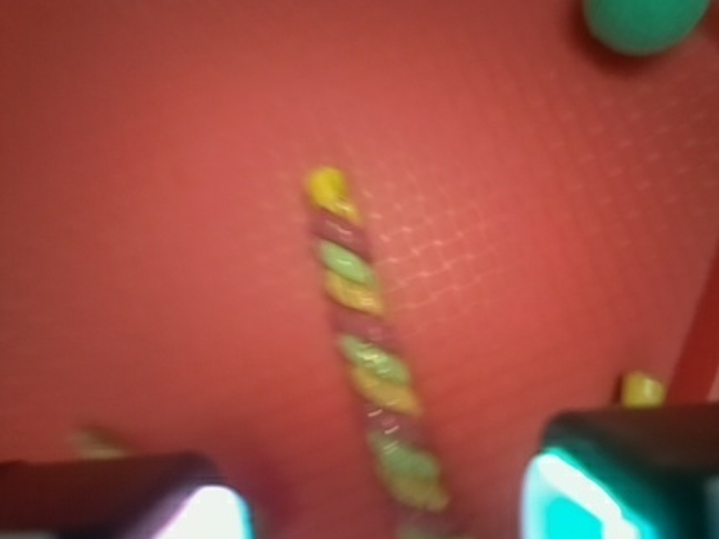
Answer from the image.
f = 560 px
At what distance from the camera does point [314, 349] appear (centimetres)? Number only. 18.4
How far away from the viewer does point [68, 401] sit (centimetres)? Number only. 18.0
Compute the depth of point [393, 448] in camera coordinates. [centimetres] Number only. 17.2
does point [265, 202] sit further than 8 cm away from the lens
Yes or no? yes
